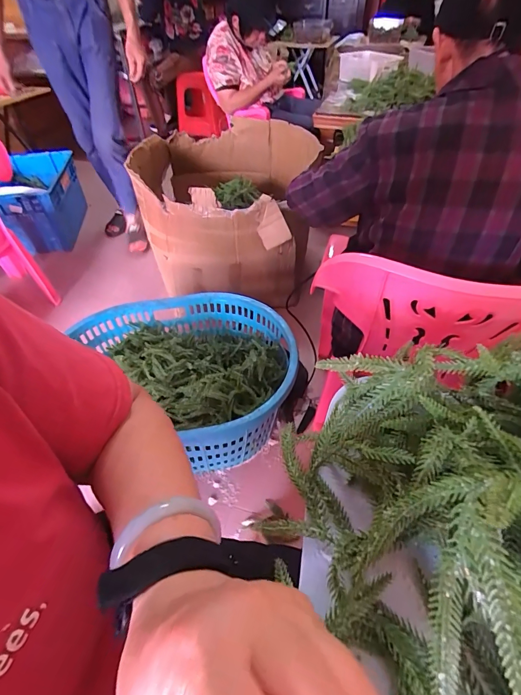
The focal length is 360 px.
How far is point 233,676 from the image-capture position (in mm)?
113

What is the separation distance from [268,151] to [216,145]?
231 mm

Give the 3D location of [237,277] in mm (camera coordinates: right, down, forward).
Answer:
(-81, -243, 1248)

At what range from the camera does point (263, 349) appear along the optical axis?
0.959m

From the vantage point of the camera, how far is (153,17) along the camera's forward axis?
83.46 inches

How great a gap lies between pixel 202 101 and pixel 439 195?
2216mm

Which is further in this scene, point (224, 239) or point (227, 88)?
point (227, 88)

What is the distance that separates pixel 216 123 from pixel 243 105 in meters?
0.796

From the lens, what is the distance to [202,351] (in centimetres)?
100.7

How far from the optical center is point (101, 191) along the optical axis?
2.136m

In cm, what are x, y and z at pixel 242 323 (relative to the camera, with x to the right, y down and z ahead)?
(-5.6, -7.3, 110.8)

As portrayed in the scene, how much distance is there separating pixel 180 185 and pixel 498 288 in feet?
5.050

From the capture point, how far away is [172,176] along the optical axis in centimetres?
165.1

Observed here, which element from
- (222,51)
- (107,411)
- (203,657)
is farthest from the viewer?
(222,51)

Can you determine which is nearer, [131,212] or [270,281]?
[270,281]

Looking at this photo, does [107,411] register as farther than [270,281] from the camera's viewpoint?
No

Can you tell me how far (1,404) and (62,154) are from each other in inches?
77.25

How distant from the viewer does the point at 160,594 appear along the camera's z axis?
0.179 meters

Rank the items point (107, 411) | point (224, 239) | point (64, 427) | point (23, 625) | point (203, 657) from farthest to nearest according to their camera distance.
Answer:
point (224, 239)
point (107, 411)
point (64, 427)
point (23, 625)
point (203, 657)

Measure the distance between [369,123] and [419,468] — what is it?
650 millimetres

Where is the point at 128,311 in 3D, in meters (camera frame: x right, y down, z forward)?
(-0.370, -0.101, 1.015)

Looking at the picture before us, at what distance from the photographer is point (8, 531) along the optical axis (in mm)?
204

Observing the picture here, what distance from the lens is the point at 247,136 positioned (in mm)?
1549
